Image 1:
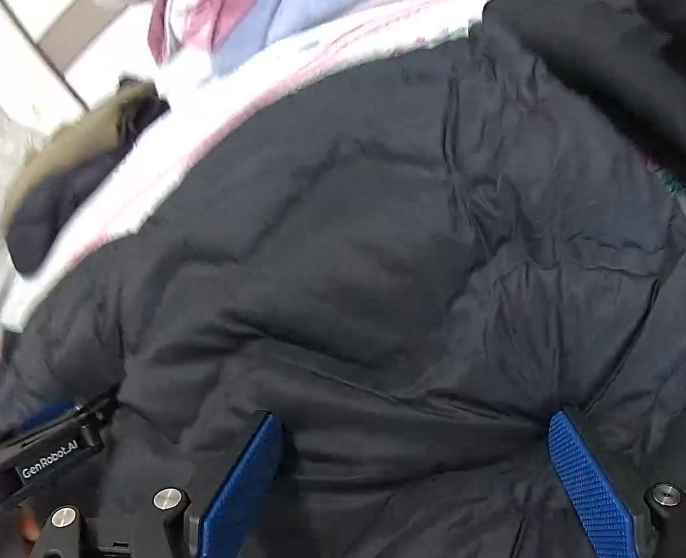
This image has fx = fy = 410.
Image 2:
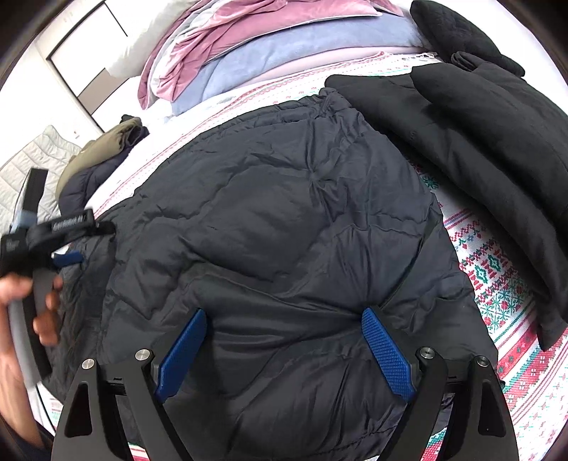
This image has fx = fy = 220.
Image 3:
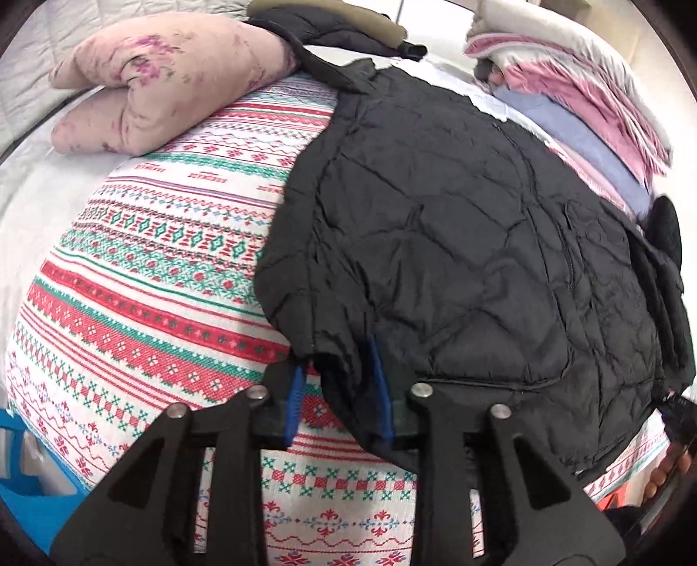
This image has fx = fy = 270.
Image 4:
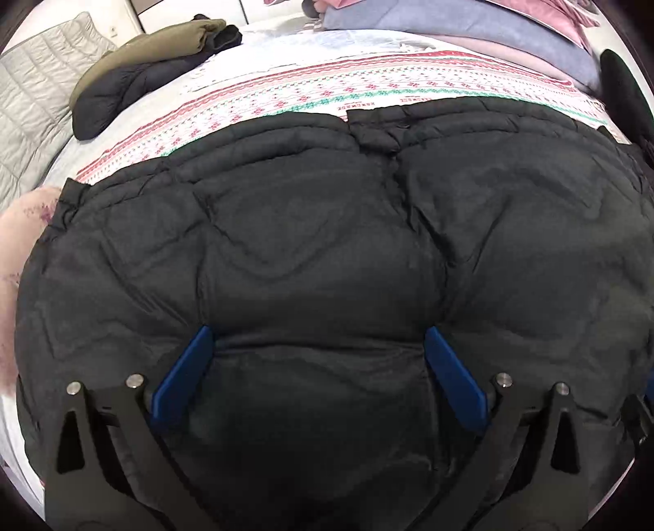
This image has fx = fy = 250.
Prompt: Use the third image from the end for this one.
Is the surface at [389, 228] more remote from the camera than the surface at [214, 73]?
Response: no

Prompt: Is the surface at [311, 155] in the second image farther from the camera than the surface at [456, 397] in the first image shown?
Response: yes

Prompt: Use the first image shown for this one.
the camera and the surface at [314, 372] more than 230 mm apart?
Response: no

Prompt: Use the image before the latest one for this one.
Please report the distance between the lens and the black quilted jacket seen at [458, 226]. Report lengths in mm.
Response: 184 mm

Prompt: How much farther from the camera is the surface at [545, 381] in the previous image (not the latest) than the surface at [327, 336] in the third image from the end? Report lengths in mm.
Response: 27 mm

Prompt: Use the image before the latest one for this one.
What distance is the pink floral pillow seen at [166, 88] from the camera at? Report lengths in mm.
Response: 174 mm

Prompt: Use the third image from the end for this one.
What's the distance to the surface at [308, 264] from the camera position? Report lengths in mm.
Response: 116 mm

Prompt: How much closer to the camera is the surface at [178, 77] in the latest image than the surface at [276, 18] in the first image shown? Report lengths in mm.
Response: 133 mm

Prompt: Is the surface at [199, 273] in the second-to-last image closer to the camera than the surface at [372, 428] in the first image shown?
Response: no

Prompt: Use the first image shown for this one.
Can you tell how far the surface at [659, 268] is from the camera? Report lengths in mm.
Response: 114 mm

